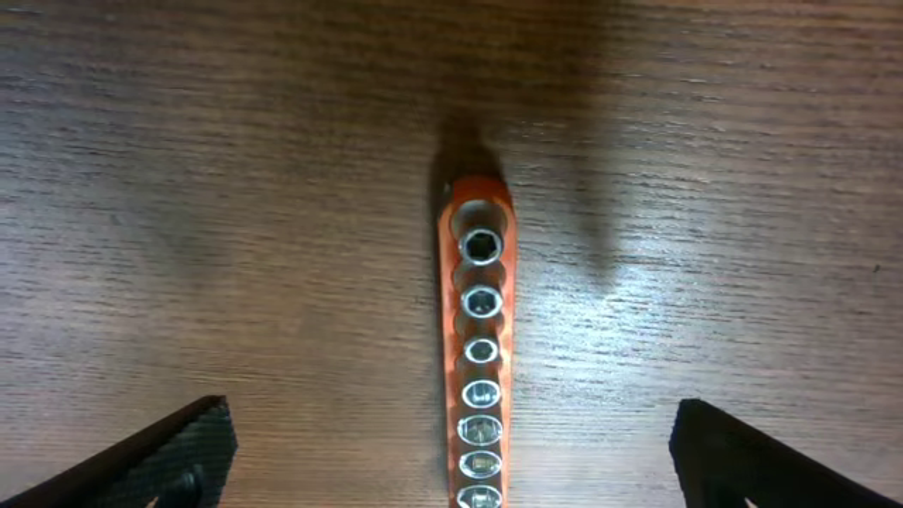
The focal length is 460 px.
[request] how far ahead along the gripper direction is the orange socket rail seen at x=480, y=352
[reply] 1.1 cm
